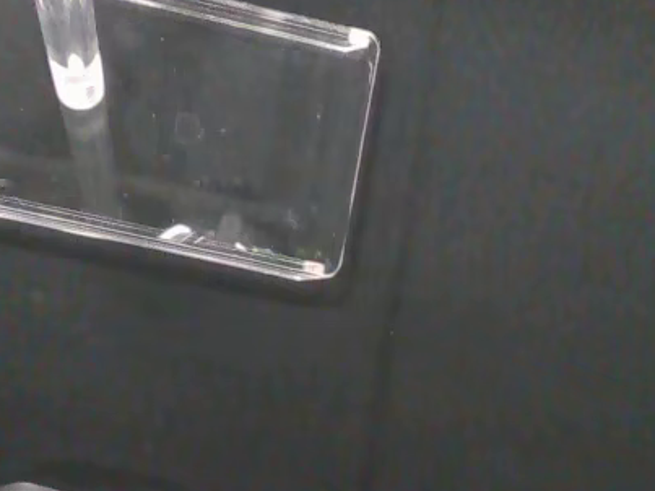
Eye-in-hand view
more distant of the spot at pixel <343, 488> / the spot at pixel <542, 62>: the spot at pixel <542, 62>
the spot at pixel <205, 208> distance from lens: 33.6 cm
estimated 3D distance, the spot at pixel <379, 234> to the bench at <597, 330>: 8.2 cm
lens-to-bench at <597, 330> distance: 34.7 cm
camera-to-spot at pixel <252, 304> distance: 32.9 cm
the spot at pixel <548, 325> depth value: 34.5 cm
